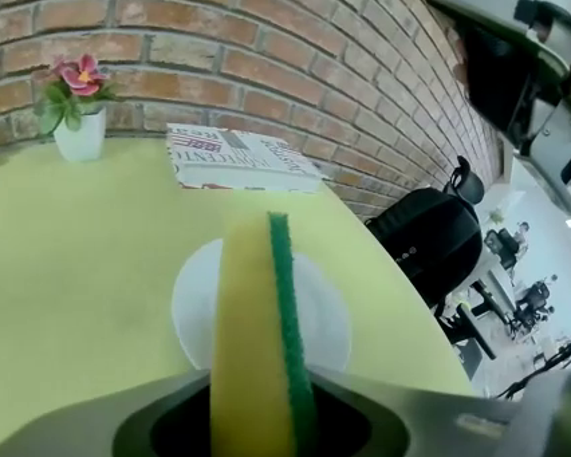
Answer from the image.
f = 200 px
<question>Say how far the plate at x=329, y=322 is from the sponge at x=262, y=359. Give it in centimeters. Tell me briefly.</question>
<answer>roughly 11.6 centimetres</answer>
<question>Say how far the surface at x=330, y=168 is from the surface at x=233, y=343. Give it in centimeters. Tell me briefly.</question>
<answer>roughly 60.7 centimetres</answer>
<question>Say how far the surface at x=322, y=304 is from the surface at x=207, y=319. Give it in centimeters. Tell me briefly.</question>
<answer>roughly 10.6 centimetres</answer>
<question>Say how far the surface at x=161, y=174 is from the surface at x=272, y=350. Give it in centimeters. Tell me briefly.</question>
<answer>roughly 26.9 centimetres</answer>
